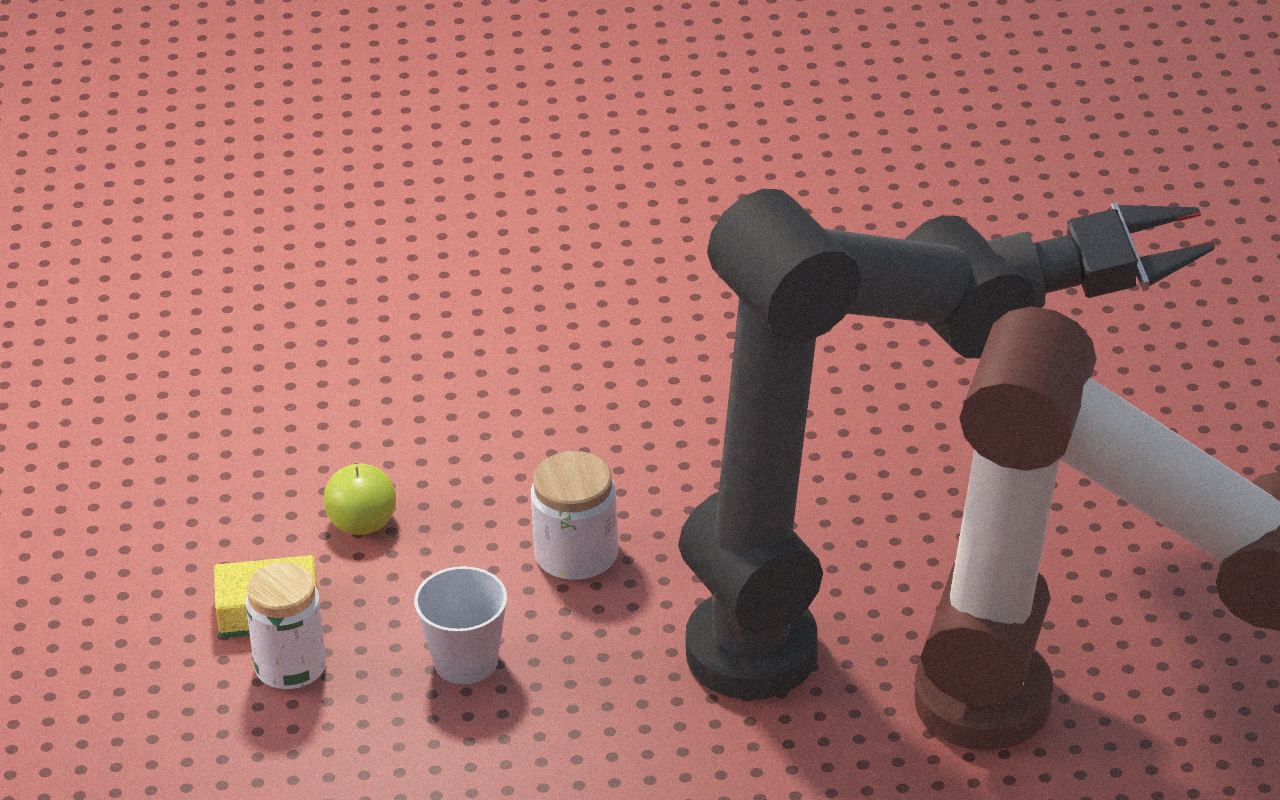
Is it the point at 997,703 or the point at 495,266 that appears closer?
the point at 997,703

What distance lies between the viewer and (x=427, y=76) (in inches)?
174.98

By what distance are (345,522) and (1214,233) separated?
1006mm

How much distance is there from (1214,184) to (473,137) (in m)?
0.811

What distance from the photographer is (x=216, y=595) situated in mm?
3761

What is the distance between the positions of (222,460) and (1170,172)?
1.083 meters

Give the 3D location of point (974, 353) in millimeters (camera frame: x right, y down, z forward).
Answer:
(311, -43, 3675)

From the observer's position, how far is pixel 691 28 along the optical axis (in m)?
4.499

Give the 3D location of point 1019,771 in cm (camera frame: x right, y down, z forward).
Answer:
(34.7, 34.0, 361.3)

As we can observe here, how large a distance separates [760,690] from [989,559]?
29.3cm

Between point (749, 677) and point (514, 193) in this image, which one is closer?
point (749, 677)

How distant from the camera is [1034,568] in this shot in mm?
3531

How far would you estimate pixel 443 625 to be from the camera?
12.277 feet

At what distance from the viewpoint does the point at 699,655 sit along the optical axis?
12.106 ft

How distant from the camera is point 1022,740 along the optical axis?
3634 mm

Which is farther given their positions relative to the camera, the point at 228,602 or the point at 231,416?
the point at 231,416

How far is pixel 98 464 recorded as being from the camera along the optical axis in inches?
156.21
